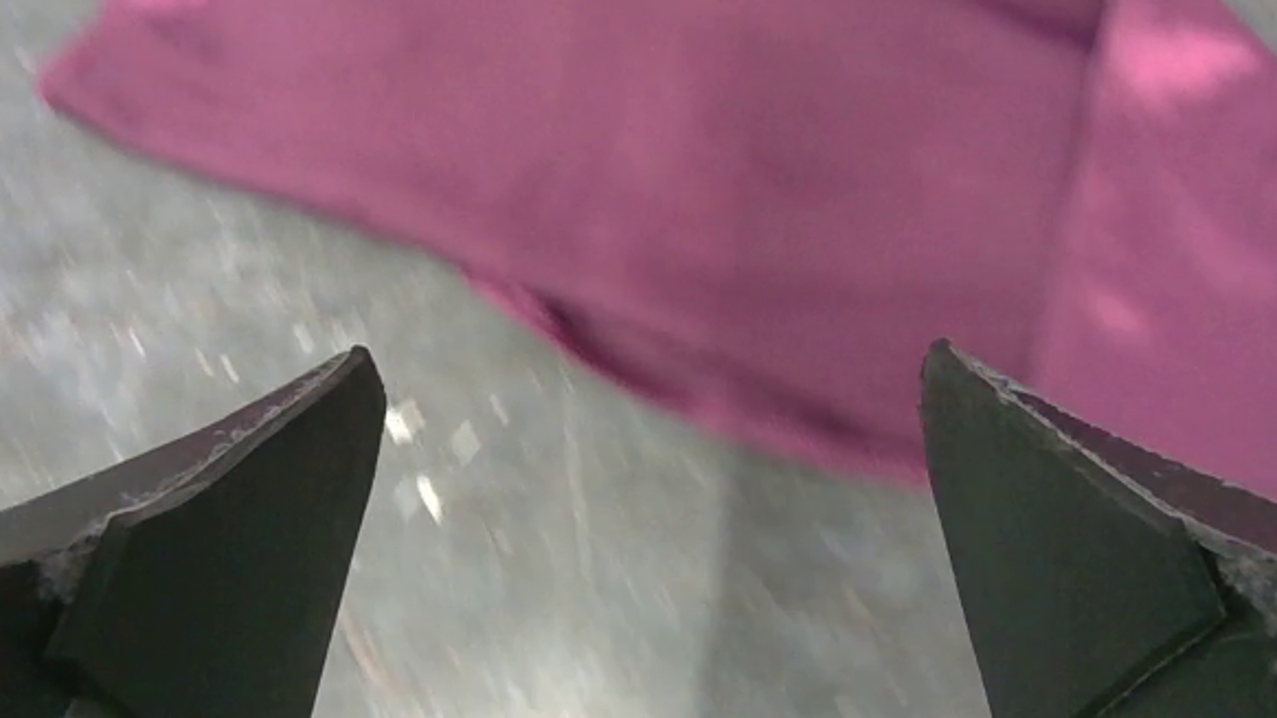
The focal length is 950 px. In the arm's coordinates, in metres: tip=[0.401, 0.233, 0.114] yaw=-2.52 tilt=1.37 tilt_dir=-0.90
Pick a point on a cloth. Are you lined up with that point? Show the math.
Cloth: pixel (762, 58)
Going straight down, the gripper lands at: (751, 512)
Gap right in the picture ≈ 0.011 m
Gap up in the picture ≈ 0.134 m
Picture right, in the arm's axes = (cos(yaw), sin(yaw)) = (cos(-2.52), sin(-2.52)) = (-0.813, -0.582)
Picture up, in the arm's axes = (-sin(yaw), cos(yaw)) = (0.582, -0.813)
Move = gap right × picture right + gap up × picture up = 0.011 × (-0.813, -0.582) + 0.134 × (0.582, -0.813) = (0.069, -0.115) m
Goal = tip + move = (0.401, 0.233) + (0.069, -0.115) = (0.470, 0.118) m
Distance to move = √(0.069² + (-0.115)²) = 0.134 m
Lined up (within 0.02 m)? 0.134 ≥ 0.02, so no
